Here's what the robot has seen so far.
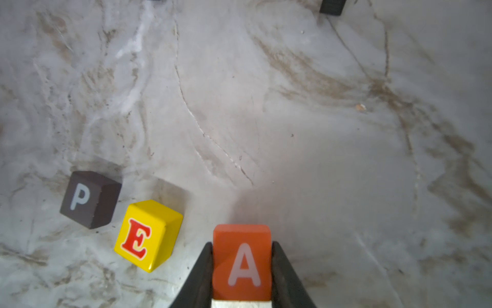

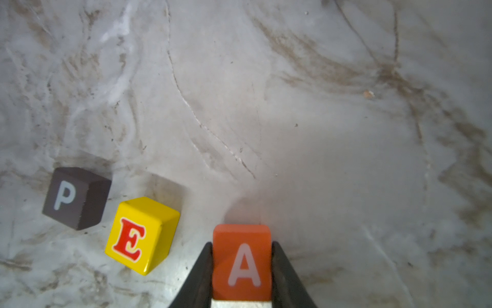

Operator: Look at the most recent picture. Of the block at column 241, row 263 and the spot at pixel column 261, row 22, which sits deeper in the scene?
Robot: The spot at pixel column 261, row 22.
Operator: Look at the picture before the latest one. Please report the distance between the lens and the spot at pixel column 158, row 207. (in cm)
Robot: 11.3 centimetres.
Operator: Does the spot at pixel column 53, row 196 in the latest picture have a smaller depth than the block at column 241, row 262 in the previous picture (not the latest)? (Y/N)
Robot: N.
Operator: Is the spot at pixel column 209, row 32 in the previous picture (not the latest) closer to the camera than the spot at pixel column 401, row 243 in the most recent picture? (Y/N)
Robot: N.
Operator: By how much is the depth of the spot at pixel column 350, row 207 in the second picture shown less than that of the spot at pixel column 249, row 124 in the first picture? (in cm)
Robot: 2.1 centimetres.
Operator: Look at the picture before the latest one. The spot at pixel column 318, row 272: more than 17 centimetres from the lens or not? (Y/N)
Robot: N.
